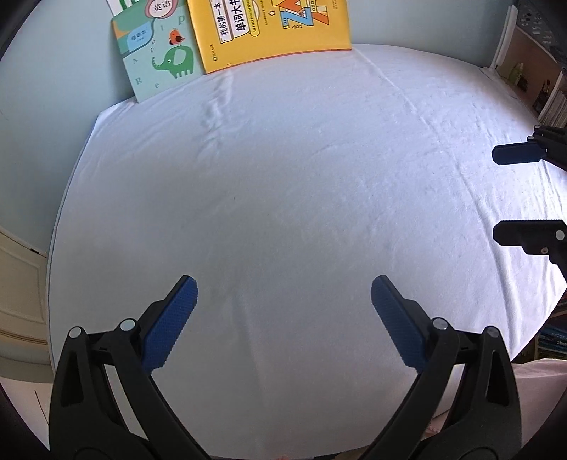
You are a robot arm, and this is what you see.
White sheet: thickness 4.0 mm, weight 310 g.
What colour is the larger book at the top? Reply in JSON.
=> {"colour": "yellow"}
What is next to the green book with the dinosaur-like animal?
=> A yellow book is next to it, on its right.
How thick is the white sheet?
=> The white sheet is 4.0 mm thick.
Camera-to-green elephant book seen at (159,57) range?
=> 30.8 centimetres
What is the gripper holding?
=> The gripper isn't holding anything.
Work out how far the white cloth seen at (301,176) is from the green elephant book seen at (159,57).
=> 42.7 centimetres
